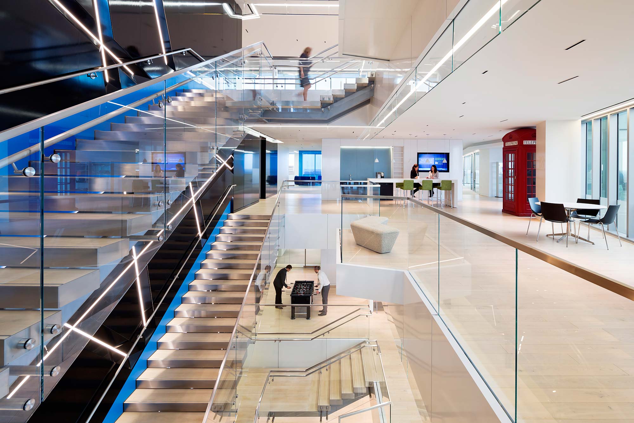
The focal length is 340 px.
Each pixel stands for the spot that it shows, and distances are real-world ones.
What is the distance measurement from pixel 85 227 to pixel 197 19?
679 cm

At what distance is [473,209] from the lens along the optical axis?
41.0 ft

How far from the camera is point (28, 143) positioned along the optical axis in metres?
1.73

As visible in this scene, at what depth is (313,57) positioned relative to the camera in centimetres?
1063

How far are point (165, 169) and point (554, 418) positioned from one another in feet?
11.4

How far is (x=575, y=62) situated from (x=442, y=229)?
3.04 meters

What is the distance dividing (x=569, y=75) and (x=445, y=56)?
85.1 inches

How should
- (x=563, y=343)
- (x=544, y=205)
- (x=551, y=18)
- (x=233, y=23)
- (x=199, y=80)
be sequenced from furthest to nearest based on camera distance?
1. (x=233, y=23)
2. (x=544, y=205)
3. (x=199, y=80)
4. (x=551, y=18)
5. (x=563, y=343)

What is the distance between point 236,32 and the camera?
981cm

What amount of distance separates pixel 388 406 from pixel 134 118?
20.2 feet

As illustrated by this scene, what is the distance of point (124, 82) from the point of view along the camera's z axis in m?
5.62

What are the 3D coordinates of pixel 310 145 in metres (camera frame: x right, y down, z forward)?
(-0.36, -3.89, 20.02)

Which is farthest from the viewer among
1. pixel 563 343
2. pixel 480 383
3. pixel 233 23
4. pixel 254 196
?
pixel 254 196

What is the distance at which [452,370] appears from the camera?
259cm

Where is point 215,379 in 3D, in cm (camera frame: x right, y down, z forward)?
(-141, 233, 470)

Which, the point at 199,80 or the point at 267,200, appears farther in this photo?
the point at 267,200

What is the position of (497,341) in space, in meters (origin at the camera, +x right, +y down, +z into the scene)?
(1.10, 0.79, 2.07)

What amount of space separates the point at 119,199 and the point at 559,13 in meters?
4.03

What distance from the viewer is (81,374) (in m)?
4.01

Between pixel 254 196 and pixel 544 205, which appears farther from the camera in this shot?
pixel 254 196

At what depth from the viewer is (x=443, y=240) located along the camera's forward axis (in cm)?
326

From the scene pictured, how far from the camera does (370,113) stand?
1121 centimetres

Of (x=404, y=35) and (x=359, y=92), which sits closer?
(x=404, y=35)
